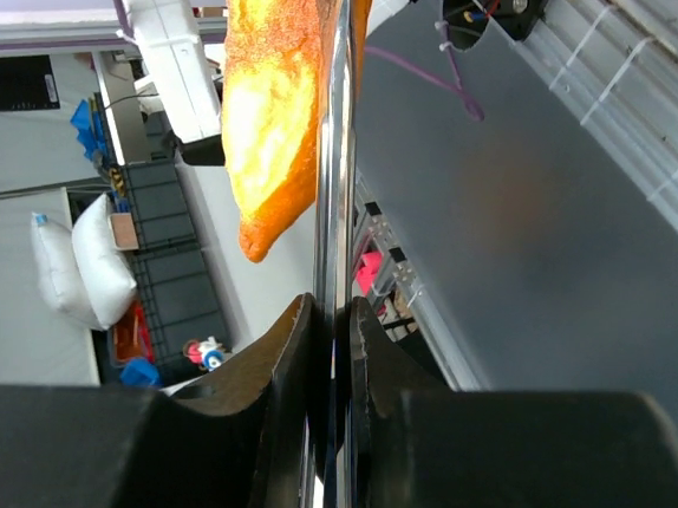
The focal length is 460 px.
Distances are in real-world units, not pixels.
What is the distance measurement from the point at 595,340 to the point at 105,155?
2895 mm

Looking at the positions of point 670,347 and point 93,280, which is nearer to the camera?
point 670,347

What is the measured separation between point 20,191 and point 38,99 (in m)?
2.49

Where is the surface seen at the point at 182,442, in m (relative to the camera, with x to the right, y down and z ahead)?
(-0.014, 0.017, 0.043)

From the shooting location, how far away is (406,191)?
0.80m

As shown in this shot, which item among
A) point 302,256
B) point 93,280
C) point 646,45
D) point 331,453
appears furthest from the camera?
point 302,256

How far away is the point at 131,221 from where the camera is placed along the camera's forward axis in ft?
8.12

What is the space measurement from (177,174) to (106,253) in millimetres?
640

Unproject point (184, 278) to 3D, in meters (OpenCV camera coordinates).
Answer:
(-0.783, 0.123, 2.376)

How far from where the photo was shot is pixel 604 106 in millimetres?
429

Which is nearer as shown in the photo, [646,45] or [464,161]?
[646,45]

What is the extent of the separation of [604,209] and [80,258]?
2.50m

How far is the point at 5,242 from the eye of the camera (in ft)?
8.79

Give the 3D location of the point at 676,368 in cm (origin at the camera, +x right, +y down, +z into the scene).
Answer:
(32.2, 10.9, 42.7)

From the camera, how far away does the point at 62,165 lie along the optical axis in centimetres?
301.8

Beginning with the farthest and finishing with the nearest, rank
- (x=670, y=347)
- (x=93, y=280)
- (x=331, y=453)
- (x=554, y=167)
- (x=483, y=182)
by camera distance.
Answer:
1. (x=93, y=280)
2. (x=483, y=182)
3. (x=554, y=167)
4. (x=670, y=347)
5. (x=331, y=453)

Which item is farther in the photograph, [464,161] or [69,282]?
[69,282]

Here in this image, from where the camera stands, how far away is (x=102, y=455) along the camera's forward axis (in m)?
0.03

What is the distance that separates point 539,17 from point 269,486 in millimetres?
541

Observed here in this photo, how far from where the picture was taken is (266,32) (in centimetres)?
14.8

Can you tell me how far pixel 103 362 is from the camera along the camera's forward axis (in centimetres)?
246.0

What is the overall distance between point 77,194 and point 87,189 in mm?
68

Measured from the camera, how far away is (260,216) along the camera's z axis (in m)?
0.15
